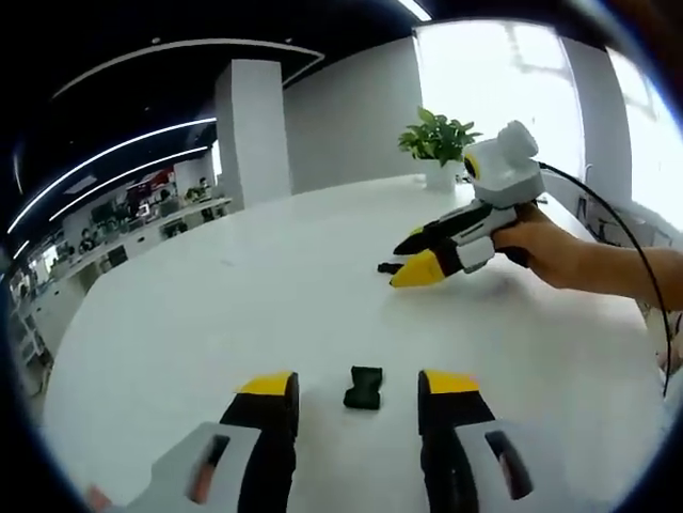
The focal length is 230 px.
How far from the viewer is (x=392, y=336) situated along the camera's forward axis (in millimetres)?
171

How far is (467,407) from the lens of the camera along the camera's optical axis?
6.9 centimetres

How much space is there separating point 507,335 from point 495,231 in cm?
9.4

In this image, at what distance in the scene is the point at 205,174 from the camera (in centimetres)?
451.5

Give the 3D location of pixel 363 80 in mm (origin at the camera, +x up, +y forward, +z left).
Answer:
(2295, 2029, -142)

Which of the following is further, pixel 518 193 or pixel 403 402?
pixel 518 193

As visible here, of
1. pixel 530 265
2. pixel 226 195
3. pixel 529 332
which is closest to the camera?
pixel 529 332

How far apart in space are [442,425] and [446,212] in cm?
51.8

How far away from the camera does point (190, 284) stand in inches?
11.23

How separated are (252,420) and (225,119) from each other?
3087 mm

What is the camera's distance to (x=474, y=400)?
7.3 centimetres

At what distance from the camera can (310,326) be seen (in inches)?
7.49

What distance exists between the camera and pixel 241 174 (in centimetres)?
223.3

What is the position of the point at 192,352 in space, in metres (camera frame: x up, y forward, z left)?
(-0.076, 0.162, 0.147)

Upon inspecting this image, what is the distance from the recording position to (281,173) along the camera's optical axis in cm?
260.9

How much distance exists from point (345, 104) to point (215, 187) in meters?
3.300

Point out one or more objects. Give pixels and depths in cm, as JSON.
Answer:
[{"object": "socket", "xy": [364, 387], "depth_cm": 12.4}]

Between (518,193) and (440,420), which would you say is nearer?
(440,420)
